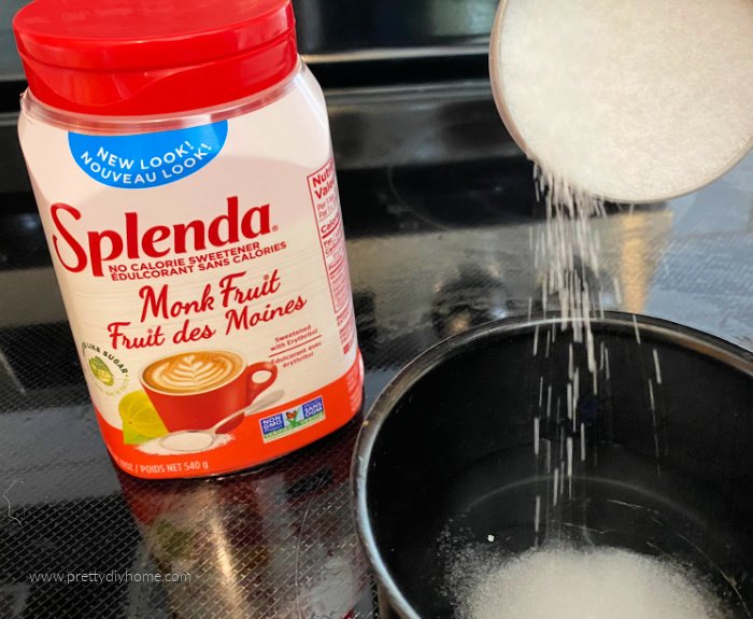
width (the product label): 12.0 centimeters
length estimate for the nutrition facts panel: 7.9 centimeters
viewer distance to the product label: 50.4 centimeters
